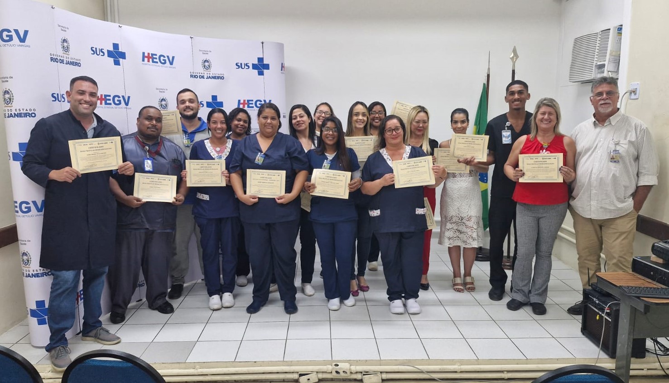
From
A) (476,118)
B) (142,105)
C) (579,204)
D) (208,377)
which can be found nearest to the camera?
(208,377)

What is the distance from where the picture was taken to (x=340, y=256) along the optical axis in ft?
11.3

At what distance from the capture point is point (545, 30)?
5.07 m

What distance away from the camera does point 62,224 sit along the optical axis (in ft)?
9.02

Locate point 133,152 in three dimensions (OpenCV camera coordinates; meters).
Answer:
(-1.50, -0.29, 3.25)

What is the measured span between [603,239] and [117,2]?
5.34 meters

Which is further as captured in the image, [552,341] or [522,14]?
[522,14]

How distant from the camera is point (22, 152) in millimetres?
2814

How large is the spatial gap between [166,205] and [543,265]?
295cm

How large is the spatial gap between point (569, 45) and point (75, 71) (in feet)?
16.0

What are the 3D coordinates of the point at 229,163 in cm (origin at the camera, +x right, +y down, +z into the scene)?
(-84, -22, 350)

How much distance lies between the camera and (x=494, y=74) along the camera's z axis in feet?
16.9

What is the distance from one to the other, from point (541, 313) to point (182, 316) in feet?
9.26

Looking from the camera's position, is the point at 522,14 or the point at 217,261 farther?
the point at 522,14

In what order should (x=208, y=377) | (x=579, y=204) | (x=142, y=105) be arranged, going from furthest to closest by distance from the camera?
(x=142, y=105) > (x=579, y=204) > (x=208, y=377)

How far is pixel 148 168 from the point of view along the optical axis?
327cm

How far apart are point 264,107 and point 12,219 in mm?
2079

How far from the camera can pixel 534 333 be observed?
122 inches

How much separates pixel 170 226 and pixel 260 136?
3.30ft

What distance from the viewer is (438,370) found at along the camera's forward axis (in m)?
2.62

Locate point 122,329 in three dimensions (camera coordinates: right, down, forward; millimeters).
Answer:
(-1573, 1022, 3252)

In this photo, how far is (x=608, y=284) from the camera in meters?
2.48

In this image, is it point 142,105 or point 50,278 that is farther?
point 142,105
